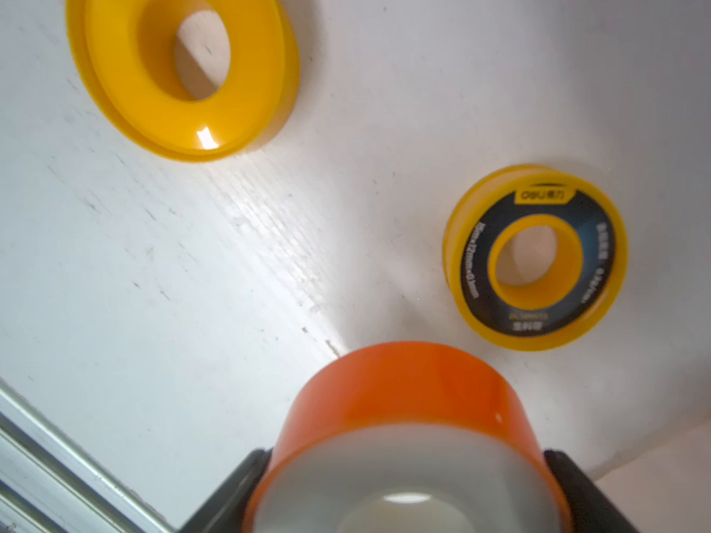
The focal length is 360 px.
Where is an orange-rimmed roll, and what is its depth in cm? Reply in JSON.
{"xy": [409, 490], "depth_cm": 7.0}
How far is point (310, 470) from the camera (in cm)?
6.9
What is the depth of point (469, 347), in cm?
13.9
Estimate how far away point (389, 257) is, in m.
0.129
